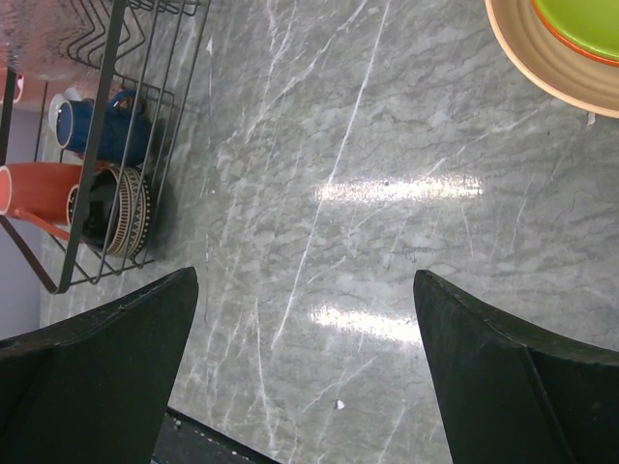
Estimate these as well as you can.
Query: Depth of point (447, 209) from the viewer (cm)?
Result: 25.8 centimetres
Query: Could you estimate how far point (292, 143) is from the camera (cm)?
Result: 34.2 centimetres
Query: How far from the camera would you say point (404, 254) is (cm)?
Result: 27.6 centimetres
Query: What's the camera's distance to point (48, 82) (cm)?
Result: 55.1 centimetres
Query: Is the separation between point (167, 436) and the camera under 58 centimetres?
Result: yes
